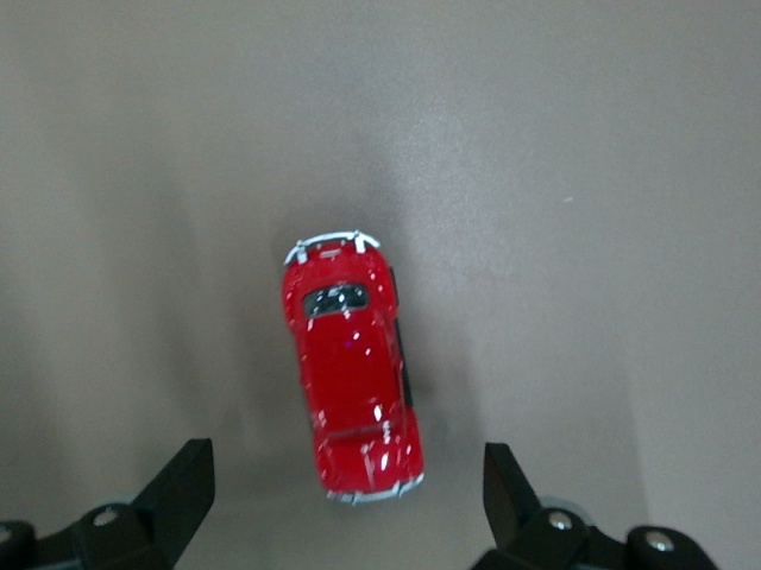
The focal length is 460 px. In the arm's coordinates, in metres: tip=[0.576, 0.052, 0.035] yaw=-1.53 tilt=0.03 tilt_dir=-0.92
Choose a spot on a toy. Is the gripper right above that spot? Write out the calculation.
Toy: at (351, 380)
Spot straight below the gripper: (353, 452)
Error right in the image: about 0.000 m
Error up in the image: about 0.026 m
Image right, in the arm's axes = (cos(yaw), sin(yaw)) = (cos(-1.53), sin(-1.53)) = (0.041, -0.999)
Image up, in the arm's axes = (-sin(yaw), cos(yaw)) = (0.999, 0.041)
Move = error right * image right + error up * image up = 0.000 * (0.041, -0.999) + 0.026 * (0.999, 0.041) = (0.026, 0.001) m
New position = tip + move = (0.576, 0.052) + (0.026, 0.001) = (0.602, 0.053) m
Length of the move = sqrt(0.026^2 + 0.001^2) = 0.026 m
Lined up (within 0.02 m)? 0.026 >= 0.02, so no
